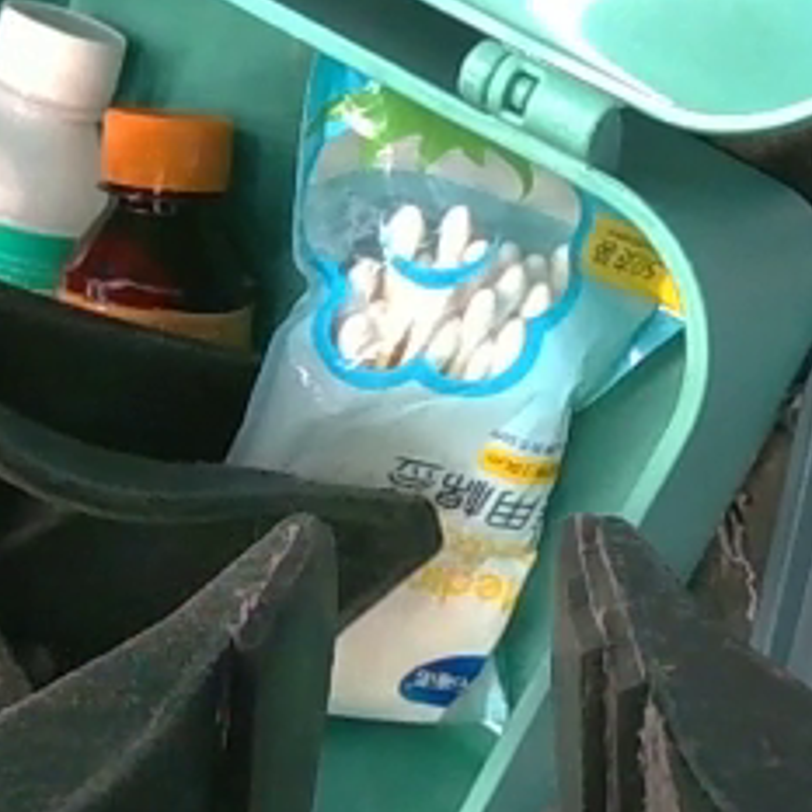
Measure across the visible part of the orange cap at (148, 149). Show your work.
Real size ≈ 2.8 cm
Endpoints: (102, 149), (231, 149)
Apparent size = 231 - 102 = 129 px
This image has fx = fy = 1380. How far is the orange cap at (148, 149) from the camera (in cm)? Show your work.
Depth = focal length · real size / apparent size = 1380 · 2.8 / 129 = 30.0 cm
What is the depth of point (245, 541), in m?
0.223
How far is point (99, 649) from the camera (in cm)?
21.4
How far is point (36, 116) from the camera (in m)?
0.310
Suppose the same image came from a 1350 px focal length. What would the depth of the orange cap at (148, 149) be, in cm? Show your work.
Depth = focal length · real size / apparent size = 1350 · 2.8 / 129 = 29.3 cm
